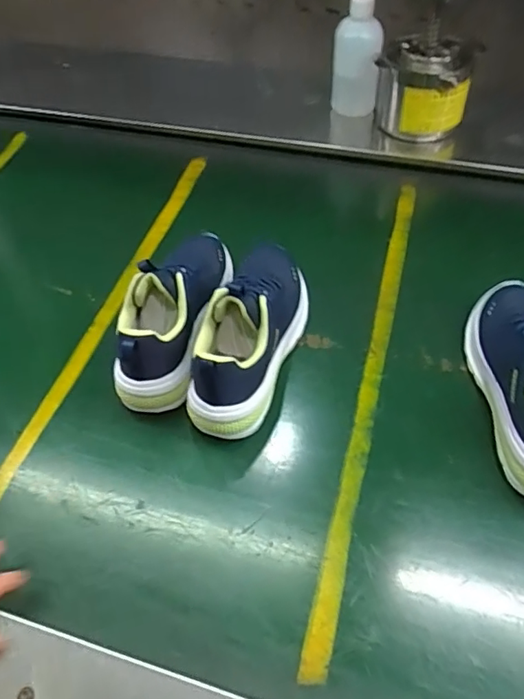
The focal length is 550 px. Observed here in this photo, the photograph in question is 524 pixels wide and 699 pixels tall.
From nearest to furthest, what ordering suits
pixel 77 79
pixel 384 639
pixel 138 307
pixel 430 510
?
pixel 384 639 < pixel 430 510 < pixel 138 307 < pixel 77 79

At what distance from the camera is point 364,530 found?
1.691ft

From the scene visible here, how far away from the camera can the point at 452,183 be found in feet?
2.779

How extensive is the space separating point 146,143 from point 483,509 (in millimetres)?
769

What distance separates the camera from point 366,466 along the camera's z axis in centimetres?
55.5

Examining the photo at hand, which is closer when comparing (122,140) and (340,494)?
(340,494)

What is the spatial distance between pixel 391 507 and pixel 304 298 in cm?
27.1

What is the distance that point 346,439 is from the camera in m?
0.574

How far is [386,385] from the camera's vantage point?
2.026 feet

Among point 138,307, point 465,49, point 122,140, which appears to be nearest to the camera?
point 138,307

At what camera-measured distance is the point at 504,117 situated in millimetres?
859

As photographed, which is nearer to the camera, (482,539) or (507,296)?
(482,539)

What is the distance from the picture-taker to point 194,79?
108.1 centimetres

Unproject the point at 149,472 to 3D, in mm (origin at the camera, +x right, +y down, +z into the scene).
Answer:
(-119, 130, 580)

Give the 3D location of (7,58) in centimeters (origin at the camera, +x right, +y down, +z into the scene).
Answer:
(-51.5, -58.9, 110.4)

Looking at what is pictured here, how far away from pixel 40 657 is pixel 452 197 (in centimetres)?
80.4

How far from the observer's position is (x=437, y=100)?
0.805 m

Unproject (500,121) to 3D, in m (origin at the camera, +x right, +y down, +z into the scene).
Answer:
(0.373, -0.357, 0.854)

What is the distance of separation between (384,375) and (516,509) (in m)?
0.192

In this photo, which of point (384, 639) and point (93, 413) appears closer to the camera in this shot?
point (384, 639)

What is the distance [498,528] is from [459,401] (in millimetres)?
142

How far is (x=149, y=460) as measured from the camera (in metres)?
0.589

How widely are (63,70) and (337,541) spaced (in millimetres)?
1038
